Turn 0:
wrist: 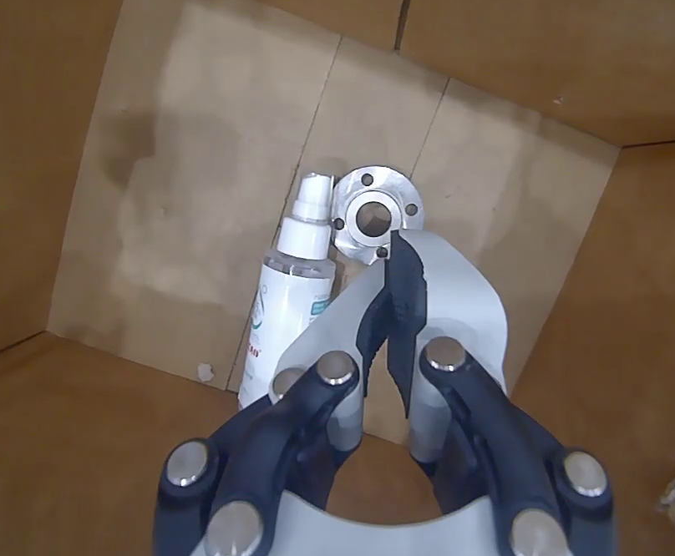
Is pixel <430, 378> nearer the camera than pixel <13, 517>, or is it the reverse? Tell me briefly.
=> The nearer one is pixel <430, 378>.
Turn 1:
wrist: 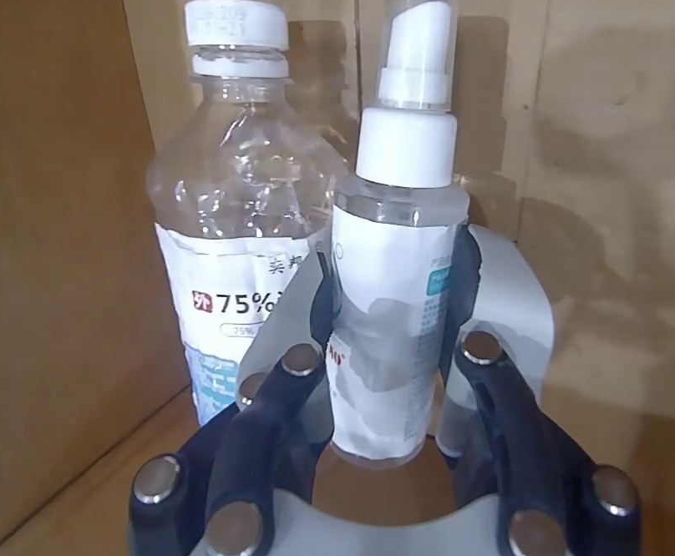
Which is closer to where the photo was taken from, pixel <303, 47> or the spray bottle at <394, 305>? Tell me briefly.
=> Pretty sure it's the spray bottle at <394, 305>.
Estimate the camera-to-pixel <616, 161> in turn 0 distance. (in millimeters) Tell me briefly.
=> 208 millimetres from the camera.
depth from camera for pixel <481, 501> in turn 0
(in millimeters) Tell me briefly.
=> Approximately 61 millimetres.
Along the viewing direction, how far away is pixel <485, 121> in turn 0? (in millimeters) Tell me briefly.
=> Around 211 millimetres.
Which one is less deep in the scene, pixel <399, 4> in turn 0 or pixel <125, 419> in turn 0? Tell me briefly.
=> Pixel <399, 4> in turn 0, I think.
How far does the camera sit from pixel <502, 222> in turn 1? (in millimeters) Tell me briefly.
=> Its depth is about 133 millimetres.
